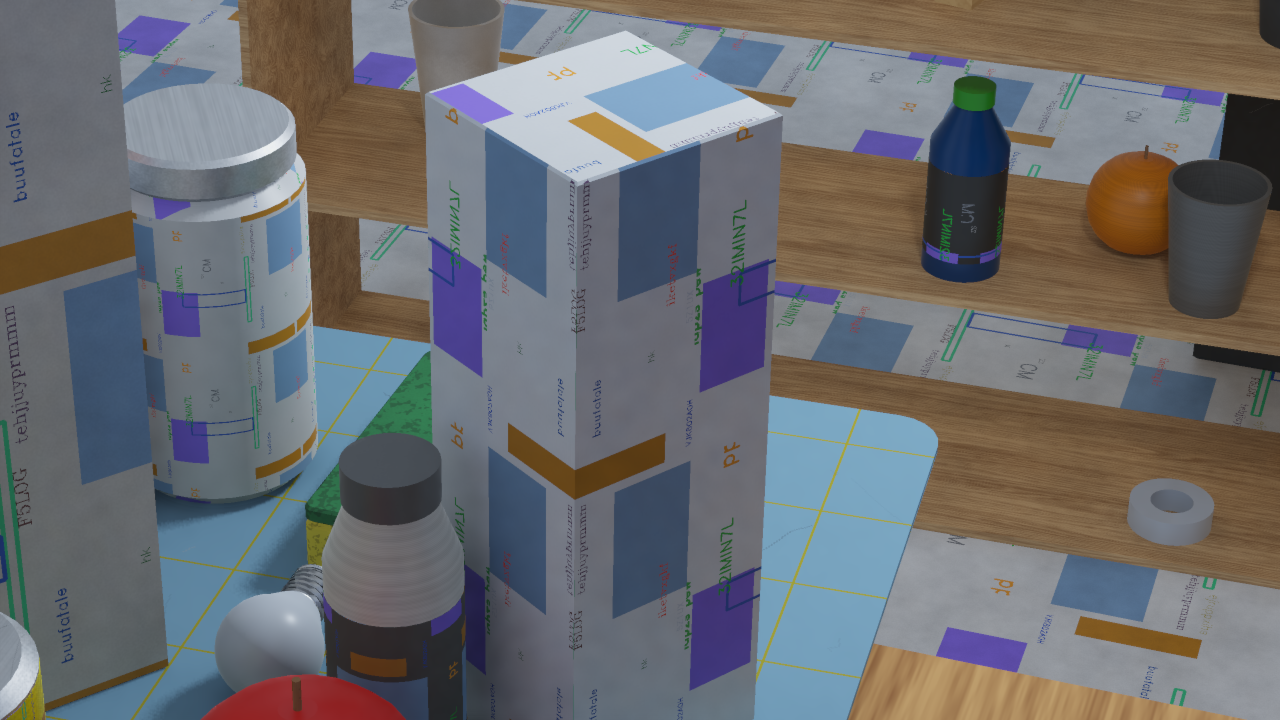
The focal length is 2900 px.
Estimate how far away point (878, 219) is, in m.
2.171
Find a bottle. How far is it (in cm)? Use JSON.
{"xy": [396, 580], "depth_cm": 84.9}
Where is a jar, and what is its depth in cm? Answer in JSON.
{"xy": [222, 290], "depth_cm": 97.9}
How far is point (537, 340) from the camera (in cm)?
81.8
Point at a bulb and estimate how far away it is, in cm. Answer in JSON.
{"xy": [274, 633], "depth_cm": 91.0}
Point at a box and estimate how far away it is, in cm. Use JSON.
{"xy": [604, 379], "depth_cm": 81.6}
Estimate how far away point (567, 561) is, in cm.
84.3
